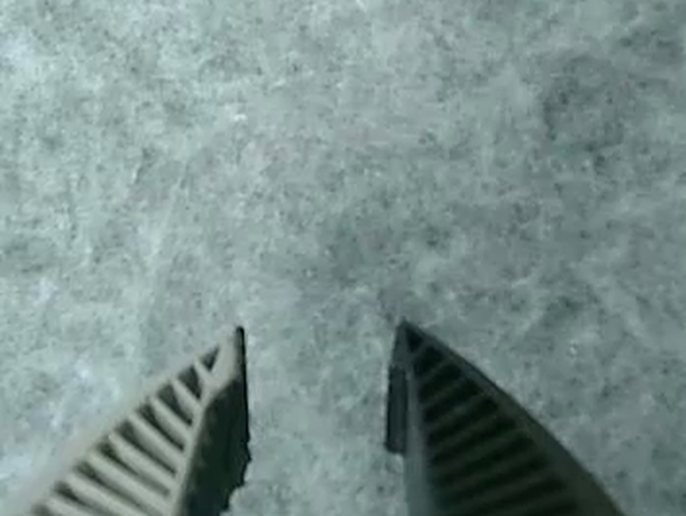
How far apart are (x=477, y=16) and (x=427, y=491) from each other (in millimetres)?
81

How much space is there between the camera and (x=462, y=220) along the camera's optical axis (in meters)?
0.143

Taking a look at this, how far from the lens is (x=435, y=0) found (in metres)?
0.145

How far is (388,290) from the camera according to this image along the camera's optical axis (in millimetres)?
144

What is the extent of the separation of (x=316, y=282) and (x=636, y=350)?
0.173 ft

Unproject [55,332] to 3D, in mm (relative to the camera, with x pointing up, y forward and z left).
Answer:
(-13, 148, 49)

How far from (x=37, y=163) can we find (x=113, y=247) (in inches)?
0.77

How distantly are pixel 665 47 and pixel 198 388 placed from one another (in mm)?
91

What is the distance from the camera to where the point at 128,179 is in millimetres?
148

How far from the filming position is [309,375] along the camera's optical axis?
0.144 meters

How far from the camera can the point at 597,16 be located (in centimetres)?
14.3

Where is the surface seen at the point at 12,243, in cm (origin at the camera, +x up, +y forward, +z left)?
(0.2, 15.0, 5.6)

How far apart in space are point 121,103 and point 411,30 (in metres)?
0.051

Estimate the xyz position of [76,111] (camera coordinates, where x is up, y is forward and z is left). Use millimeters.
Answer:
(25, 149, 46)

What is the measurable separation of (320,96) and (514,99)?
32mm

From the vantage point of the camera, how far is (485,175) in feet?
0.470

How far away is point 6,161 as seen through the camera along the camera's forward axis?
0.150 metres

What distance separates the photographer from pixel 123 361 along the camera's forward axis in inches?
5.79
